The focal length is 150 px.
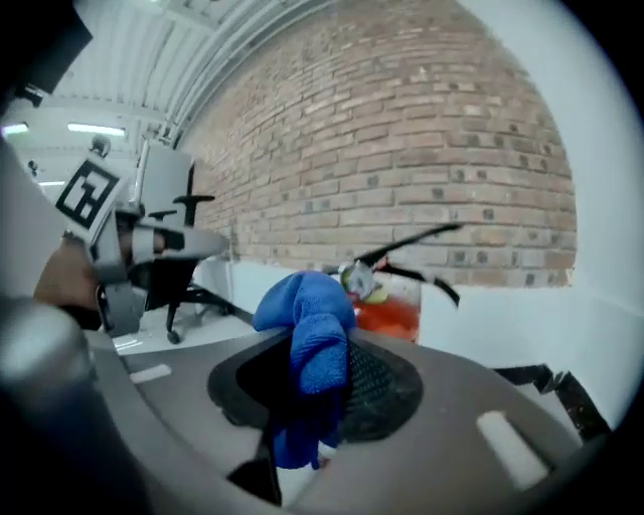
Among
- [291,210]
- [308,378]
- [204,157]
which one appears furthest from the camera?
[204,157]

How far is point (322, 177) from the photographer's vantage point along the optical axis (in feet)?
1.732

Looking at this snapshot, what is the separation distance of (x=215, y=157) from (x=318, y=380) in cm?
148.7

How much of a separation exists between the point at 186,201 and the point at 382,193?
0.861m

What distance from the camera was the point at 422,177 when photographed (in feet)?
1.204

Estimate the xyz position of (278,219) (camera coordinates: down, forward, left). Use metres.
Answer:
(-0.153, 0.657, 0.187)

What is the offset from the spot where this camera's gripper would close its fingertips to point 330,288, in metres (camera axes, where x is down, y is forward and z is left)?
(-0.028, 0.002, -0.015)

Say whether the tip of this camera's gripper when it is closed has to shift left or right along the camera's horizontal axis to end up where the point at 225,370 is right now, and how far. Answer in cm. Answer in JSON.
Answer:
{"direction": "left", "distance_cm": 3.2}

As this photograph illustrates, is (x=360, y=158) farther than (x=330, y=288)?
Yes

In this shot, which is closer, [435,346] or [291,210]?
[435,346]

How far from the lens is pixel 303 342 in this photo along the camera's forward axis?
0.081 meters

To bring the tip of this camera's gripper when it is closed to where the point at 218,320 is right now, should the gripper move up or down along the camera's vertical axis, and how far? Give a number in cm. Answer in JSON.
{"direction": "down", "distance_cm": 35.1}

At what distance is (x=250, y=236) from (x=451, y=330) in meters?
0.928

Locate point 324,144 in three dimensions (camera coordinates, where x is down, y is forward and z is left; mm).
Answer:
(-418, 506, -17)

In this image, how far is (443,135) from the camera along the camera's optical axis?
0.308 meters

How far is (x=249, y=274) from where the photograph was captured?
2.512 ft

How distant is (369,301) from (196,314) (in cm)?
114.8

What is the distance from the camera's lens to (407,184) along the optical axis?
391 mm

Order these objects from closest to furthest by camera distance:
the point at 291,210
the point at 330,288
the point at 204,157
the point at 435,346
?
1. the point at 330,288
2. the point at 435,346
3. the point at 291,210
4. the point at 204,157

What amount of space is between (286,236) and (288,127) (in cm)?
52.2

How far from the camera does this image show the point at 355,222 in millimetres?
485

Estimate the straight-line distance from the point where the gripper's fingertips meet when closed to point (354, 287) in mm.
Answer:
56

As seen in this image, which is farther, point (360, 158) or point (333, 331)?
point (360, 158)

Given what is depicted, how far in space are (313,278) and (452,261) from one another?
0.445 meters

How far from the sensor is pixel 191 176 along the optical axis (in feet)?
4.151

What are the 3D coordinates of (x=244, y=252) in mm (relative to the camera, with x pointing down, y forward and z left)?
(-5, 816, 435)

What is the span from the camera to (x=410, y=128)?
1.162 feet
